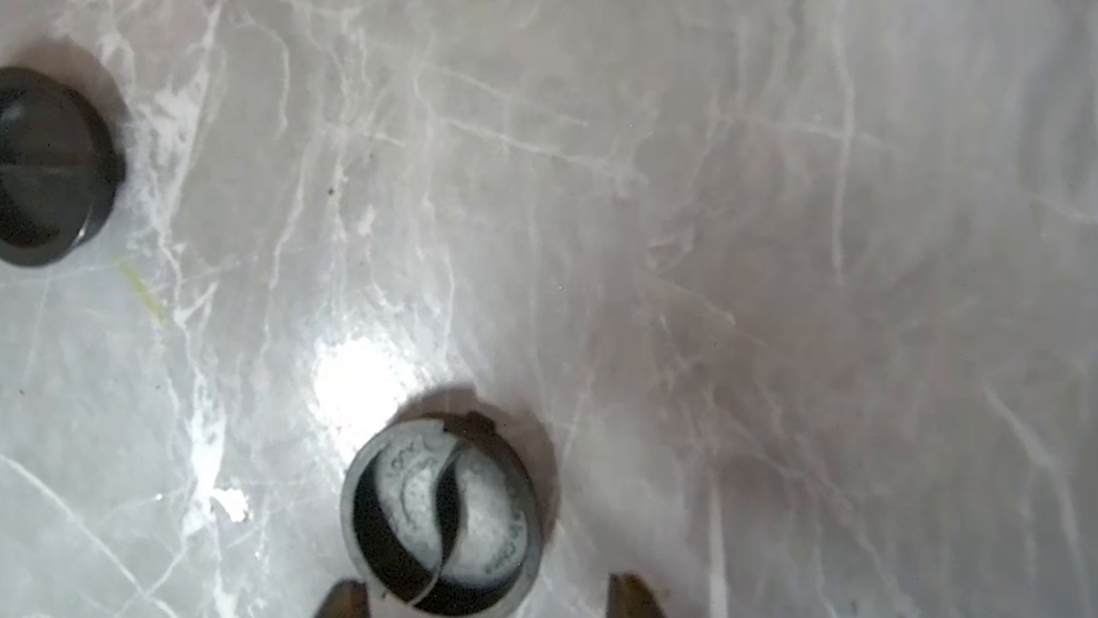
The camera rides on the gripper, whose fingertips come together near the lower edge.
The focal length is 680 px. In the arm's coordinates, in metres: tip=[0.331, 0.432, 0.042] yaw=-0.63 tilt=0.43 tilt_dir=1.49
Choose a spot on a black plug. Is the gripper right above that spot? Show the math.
Black plug: at (441, 534)
Where the gripper would land: (524, 530)
Gap right in the image ~ -0.015 m
Gap up in the image ~ -0.003 m
Image right, in the arm's axes = (cos(yaw), sin(yaw)) = (cos(-0.63), sin(-0.63)) = (0.808, -0.589)
Image up, in the arm's axes = (-sin(yaw), cos(yaw)) = (0.589, 0.808)
Move = gap right * image right + gap up * image up = -0.015 * (0.808, -0.589) + (-0.003) * (0.589, 0.808) = (-0.014, 0.006) m
Target = tip + move = (0.331, 0.432) + (-0.014, 0.006) = (0.317, 0.438) m
Length of the move = sqrt((-0.014)**2 + 0.006**2) = 0.015 m
Lined up (within 0.02 m)? 0.015 < 0.02, so yes
